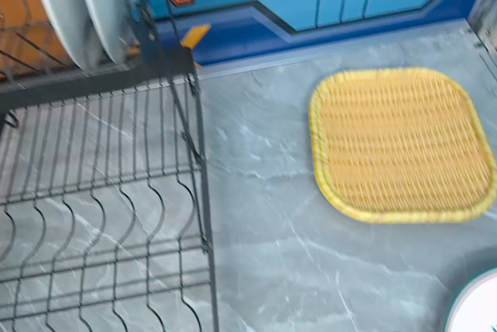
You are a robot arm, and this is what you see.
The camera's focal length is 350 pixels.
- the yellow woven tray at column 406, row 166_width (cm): 20.2
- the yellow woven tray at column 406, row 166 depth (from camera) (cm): 41.9
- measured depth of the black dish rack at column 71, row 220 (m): 0.434
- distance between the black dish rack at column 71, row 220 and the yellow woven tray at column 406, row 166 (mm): 415
